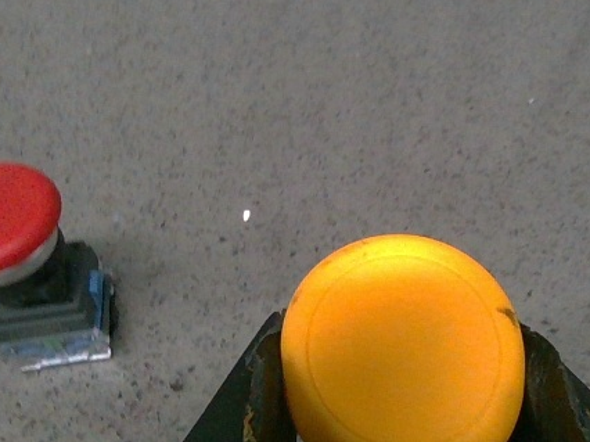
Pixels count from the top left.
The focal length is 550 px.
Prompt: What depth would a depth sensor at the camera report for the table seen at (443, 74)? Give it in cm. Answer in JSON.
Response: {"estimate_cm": 32.0}

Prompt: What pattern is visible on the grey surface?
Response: Small, pale speckles

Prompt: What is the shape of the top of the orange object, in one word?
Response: Round

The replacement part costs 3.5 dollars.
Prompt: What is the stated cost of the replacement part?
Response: 3.5 dollars

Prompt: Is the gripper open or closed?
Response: The gripper is open, with its fingers apart on either side of an orange object.

